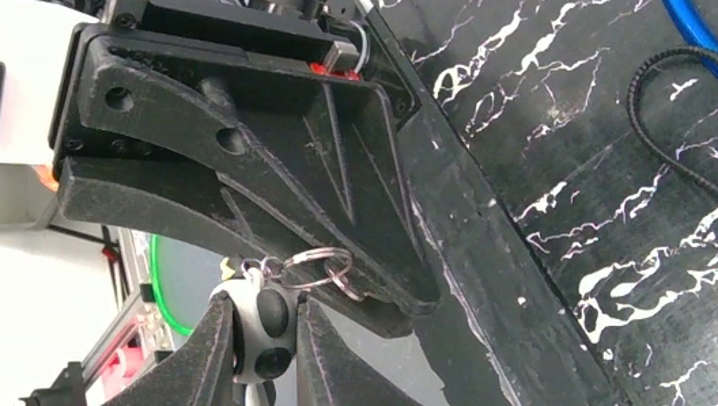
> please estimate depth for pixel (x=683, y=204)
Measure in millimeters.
roughly 379 mm
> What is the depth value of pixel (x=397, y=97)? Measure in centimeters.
roughly 53.8 cm
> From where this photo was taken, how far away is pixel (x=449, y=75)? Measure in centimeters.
roughly 51.2 cm
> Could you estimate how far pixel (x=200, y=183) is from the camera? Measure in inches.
roughly 7.5 in
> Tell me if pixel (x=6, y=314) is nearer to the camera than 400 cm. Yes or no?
yes
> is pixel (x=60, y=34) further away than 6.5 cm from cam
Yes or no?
yes
